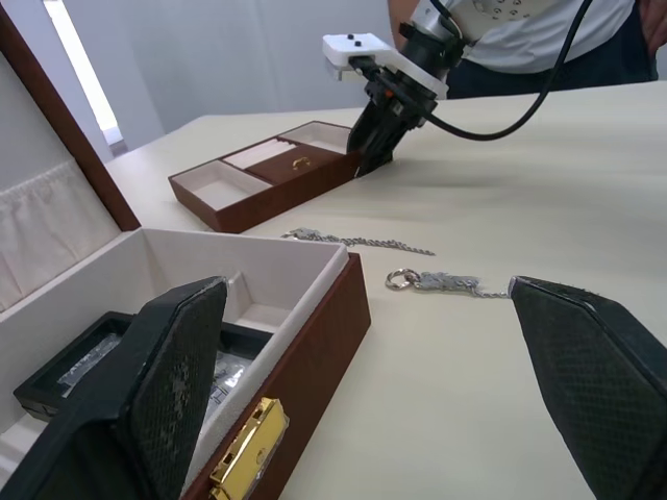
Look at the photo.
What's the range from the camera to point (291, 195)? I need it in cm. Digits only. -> 40.4
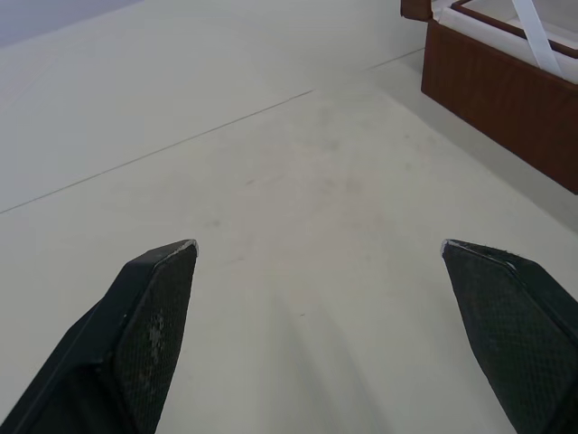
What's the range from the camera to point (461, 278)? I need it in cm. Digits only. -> 9.0
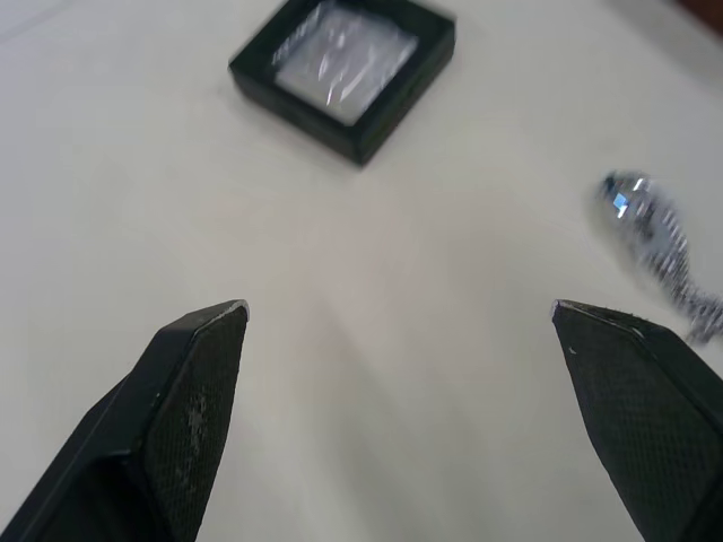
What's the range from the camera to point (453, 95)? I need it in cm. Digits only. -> 19.5
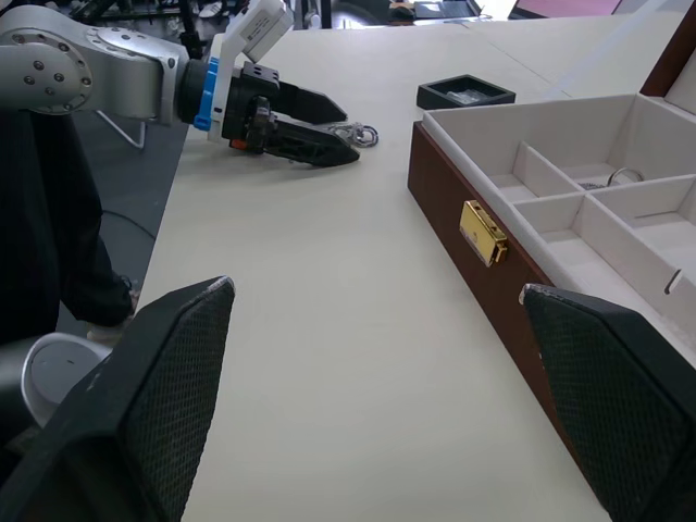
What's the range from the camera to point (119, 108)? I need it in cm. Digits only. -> 30.1
